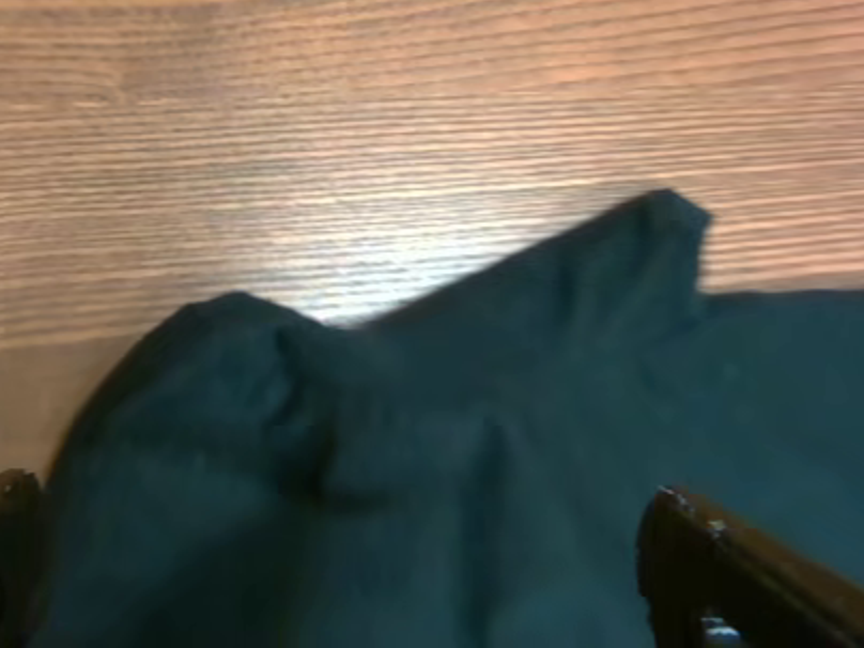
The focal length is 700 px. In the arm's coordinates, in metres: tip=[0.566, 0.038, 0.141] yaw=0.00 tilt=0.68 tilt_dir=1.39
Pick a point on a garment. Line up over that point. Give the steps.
Garment: at (368, 486)
Where the gripper would land: (287, 453)
Error right in the picture ≈ 0.027 m
Error up in the picture ≈ -0.010 m
Picture right, in the arm's axes = (cos(yaw), sin(yaw)) = (cos(0.00), sin(0.00)) = (1.000, 0.000)
Picture up, in the arm's axes = (-sin(yaw), cos(yaw)) = (0.000, 1.000)
Move = error right · picture right + error up · picture up = 0.027 · (1.000, 0.000) + (-0.010) · (0.000, 1.000) = (0.027, -0.010) m
Target = tip + move = (0.566, 0.038) + (0.027, -0.010) = (0.593, 0.028) m
Length of the move = √(0.027² + (-0.010)²) = 0.029 m
Lined up before the move (within 0.02 m)? 0.029 ≥ 0.02, so no
